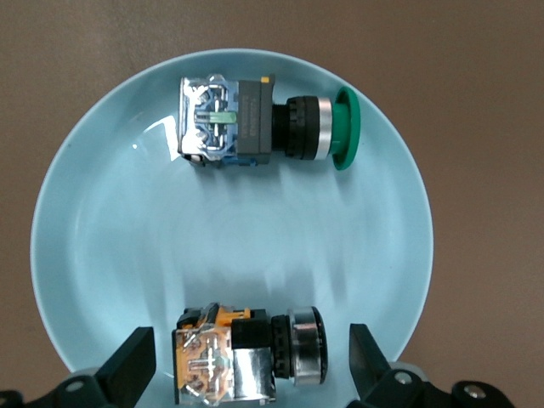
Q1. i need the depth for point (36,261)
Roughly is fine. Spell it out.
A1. one hundred thirty-nine millimetres

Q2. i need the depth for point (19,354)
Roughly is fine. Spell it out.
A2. one hundred fifty-seven millimetres

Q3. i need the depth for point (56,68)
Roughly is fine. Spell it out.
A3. one hundred fifty-eight millimetres

